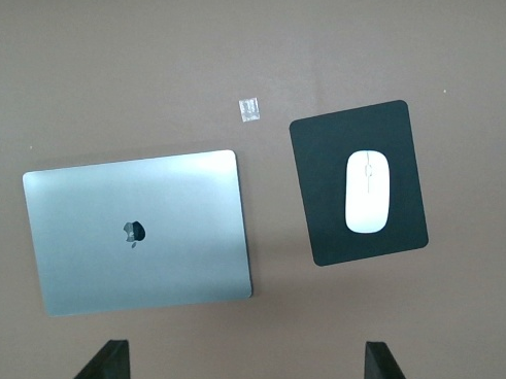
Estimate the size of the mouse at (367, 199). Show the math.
Physical size ≈ 11.5 cm
Edges: (367, 150), (367, 233)
Apparent size = 233 − 150 = 83 px
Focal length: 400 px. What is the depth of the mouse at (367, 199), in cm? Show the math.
Depth = focal length × physical size / apparent size = 400 × 11.5 / 83 = 55.4 cm
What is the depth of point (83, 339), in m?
0.591
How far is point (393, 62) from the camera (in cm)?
53.6
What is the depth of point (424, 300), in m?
0.569
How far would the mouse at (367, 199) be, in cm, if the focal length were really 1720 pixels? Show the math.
Depth = focal length × physical size / apparent size = 1720 × 11.5 / 83 = 238.3 cm
